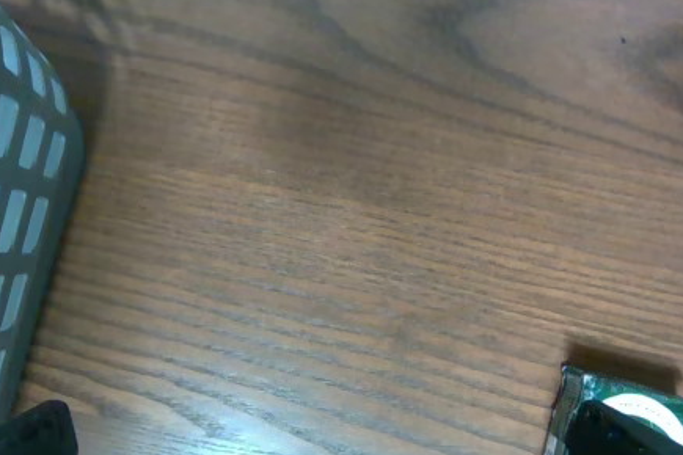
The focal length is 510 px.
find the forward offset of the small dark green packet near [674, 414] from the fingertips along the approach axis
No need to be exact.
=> Something like 5 inches.
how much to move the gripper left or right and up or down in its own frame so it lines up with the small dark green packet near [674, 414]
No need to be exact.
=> The gripper should go 7 inches to the right and 4 inches down.
